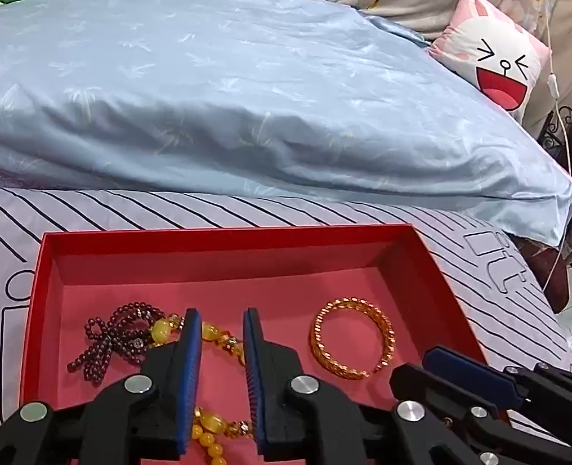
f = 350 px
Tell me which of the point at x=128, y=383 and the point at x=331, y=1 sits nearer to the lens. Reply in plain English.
the point at x=128, y=383
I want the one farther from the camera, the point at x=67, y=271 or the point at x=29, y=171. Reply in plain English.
My answer is the point at x=29, y=171.
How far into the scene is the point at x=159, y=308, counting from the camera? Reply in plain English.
Somewhere near 7.5 inches.
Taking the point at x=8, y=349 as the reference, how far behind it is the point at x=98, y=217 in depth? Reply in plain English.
By about 3.3 inches.
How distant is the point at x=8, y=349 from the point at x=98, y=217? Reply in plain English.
About 4.6 inches apart.
